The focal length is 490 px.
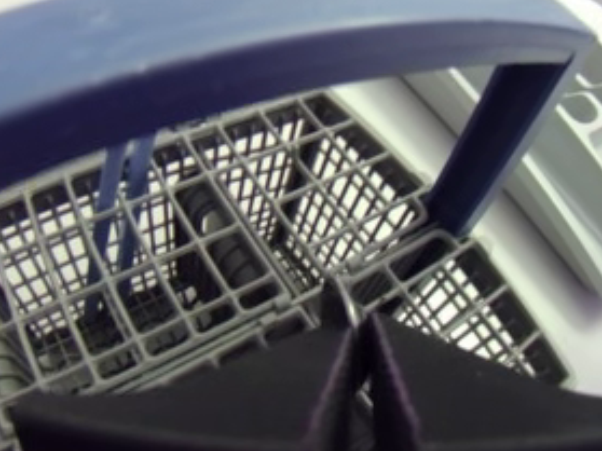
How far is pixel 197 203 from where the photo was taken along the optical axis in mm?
158

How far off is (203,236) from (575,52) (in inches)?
4.68

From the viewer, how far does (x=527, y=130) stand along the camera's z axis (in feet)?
0.374

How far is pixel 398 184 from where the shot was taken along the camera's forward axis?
0.176 meters

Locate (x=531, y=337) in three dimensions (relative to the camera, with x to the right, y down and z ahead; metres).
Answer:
(0.073, 0.037, 0.142)

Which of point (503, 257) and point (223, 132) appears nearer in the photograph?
point (223, 132)

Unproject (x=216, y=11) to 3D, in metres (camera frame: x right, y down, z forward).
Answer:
(-0.008, -0.019, 0.042)

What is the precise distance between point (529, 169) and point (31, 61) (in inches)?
12.81

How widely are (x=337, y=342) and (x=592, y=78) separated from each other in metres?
0.544

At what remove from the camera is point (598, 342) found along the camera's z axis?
0.949ft

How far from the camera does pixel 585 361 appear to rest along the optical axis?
0.913ft

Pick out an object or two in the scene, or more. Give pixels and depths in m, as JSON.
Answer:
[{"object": "thin blue sticks", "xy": [137, 178], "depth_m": 0.147}]

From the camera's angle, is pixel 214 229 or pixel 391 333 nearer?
pixel 391 333

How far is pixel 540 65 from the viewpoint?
0.098 metres

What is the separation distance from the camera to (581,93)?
0.386 m

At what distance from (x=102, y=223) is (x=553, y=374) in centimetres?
15.0

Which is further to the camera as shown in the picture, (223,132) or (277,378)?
(223,132)

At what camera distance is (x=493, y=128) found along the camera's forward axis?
12.1cm
